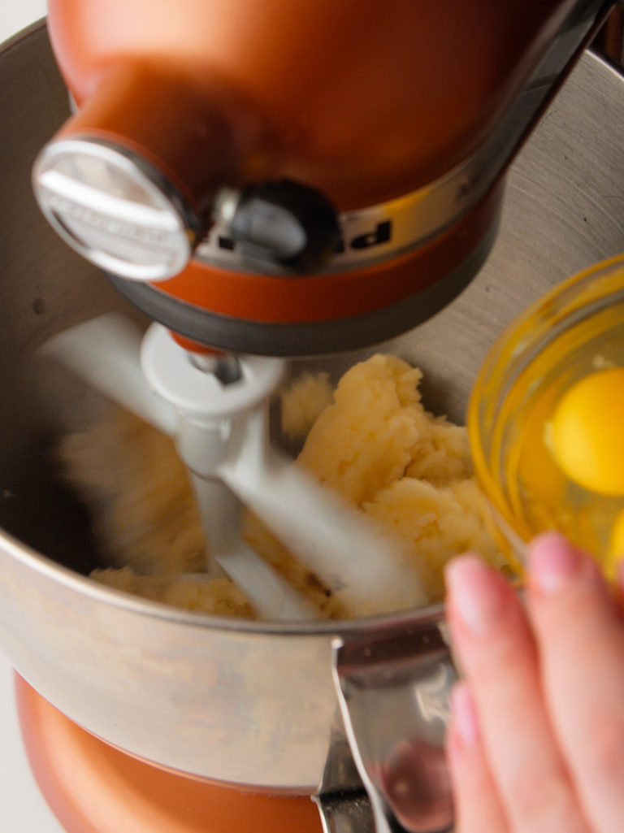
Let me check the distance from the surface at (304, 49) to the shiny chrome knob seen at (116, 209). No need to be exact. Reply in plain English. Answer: About 67 millimeters, straight-line.
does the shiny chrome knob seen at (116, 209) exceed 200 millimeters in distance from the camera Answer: Yes
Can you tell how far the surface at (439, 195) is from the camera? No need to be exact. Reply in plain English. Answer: I'd estimate 408 millimeters.
